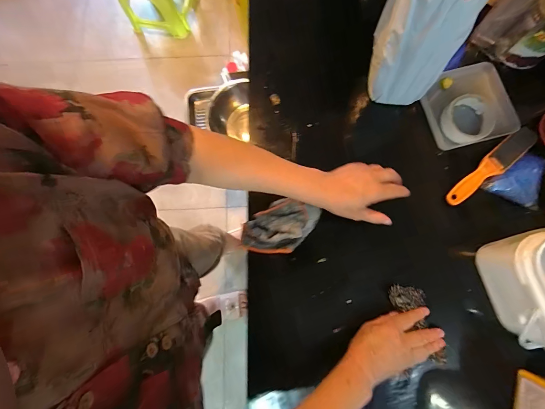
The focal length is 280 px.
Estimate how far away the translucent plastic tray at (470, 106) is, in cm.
56.7
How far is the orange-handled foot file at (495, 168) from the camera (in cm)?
52.8
